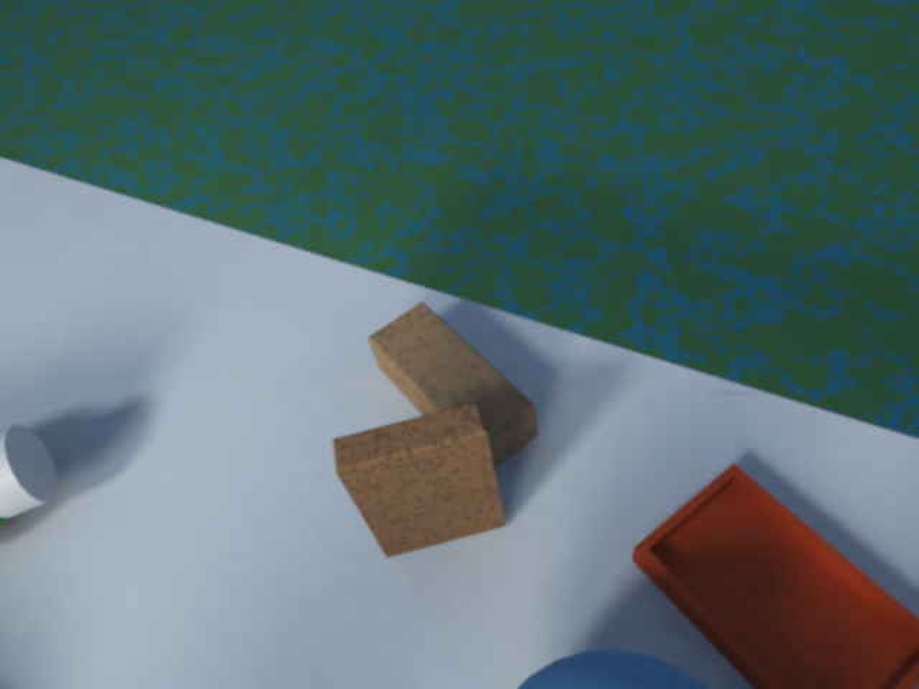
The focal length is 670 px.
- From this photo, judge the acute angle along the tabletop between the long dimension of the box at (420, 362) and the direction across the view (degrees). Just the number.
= 52
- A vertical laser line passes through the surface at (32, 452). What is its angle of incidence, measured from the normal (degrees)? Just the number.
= 90
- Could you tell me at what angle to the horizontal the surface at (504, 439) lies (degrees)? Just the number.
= 89
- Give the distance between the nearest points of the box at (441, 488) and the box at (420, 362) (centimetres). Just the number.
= 0.8
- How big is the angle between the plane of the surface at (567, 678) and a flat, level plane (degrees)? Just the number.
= 50
